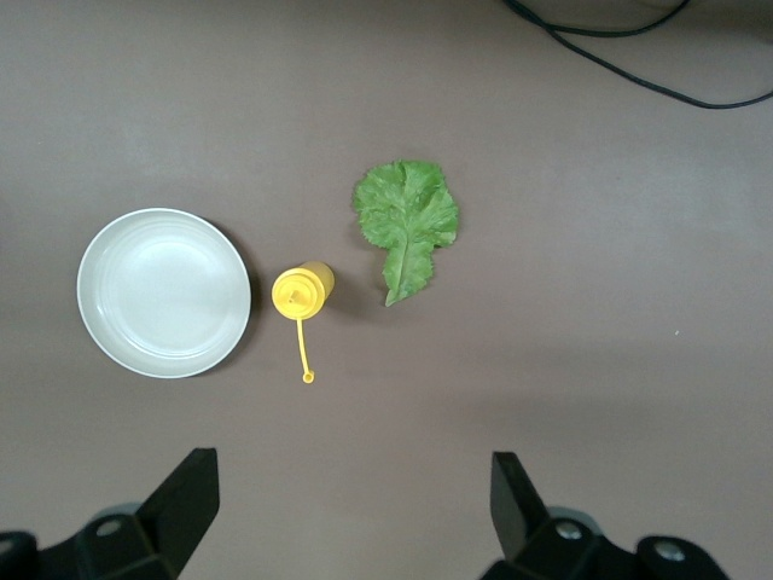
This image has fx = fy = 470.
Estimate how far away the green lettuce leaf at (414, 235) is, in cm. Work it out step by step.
True size ≈ 14.3 cm
Opposite edges: (390, 163), (429, 280)
Apparent size = √((429 - 390)² + (280 - 163)²) = 123 px
Depth = focal length · true size / apparent size = 470 · 14.3 / 123 = 54.6 cm
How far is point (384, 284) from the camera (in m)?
0.56
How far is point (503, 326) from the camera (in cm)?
57.1
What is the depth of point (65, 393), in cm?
56.8
